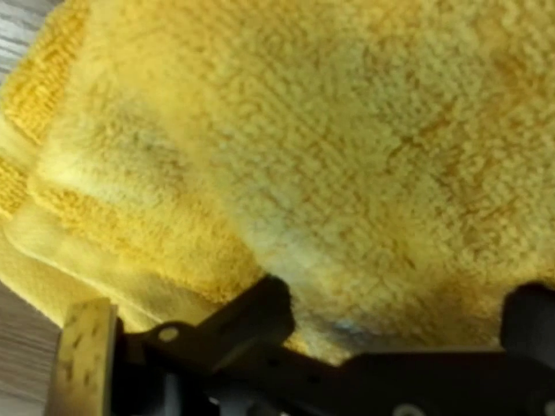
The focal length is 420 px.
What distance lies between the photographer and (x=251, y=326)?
0.11 m

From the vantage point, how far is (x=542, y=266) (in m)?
0.11

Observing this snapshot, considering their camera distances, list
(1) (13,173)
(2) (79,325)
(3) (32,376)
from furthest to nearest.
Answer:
(3) (32,376) → (1) (13,173) → (2) (79,325)

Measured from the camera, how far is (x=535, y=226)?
105mm

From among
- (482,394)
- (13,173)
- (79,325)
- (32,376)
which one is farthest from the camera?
(32,376)

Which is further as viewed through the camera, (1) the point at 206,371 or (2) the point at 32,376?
(2) the point at 32,376

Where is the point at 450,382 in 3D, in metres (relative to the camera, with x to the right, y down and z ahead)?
(0.035, 0.035, 0.082)

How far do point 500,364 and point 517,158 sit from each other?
0.05 metres

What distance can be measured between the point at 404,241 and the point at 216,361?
0.06m

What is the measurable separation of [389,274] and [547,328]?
45 millimetres

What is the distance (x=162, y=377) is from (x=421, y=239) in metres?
0.07

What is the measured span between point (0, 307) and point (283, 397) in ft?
0.54

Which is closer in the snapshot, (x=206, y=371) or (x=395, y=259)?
(x=206, y=371)

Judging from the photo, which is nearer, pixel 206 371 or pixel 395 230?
pixel 206 371

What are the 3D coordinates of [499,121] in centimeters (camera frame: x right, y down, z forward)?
(5.4, -2.1, 10.0)

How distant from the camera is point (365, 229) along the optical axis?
0.11 m

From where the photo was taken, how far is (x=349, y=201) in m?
0.11

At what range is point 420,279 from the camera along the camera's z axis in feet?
0.38

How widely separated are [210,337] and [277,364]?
0.077ft

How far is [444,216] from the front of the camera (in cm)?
11.0

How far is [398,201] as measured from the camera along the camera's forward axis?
0.11 m

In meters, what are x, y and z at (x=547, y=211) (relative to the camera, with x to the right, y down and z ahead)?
(0.069, 0.001, 0.103)

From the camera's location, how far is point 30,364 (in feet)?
0.66
